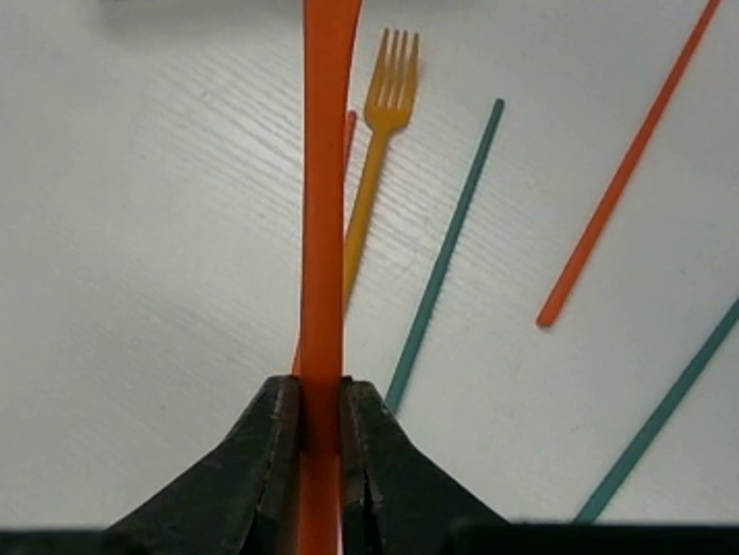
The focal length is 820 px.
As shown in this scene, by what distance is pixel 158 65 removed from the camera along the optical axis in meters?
0.413

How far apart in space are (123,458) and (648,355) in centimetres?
24.1

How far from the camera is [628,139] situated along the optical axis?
1.278ft

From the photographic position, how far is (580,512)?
0.352 m

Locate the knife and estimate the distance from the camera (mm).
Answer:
(336, 17), 129 mm

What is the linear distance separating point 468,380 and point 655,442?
83 millimetres

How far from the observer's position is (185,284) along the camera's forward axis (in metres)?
0.385

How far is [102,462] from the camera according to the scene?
368 millimetres

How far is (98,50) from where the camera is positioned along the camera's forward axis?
418 millimetres

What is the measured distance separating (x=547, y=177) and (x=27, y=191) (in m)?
0.256

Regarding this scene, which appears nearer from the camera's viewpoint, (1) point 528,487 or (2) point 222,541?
(2) point 222,541

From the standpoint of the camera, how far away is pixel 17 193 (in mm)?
401

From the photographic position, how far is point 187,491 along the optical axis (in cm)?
9.0

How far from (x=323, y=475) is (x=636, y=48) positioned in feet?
1.066

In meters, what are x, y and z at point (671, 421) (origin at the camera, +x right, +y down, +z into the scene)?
(0.130, 0.062, 0.359)

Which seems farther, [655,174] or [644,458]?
[655,174]

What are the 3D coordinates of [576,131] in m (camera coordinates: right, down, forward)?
(0.097, -0.069, 0.392)

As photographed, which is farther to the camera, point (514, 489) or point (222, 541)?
point (514, 489)
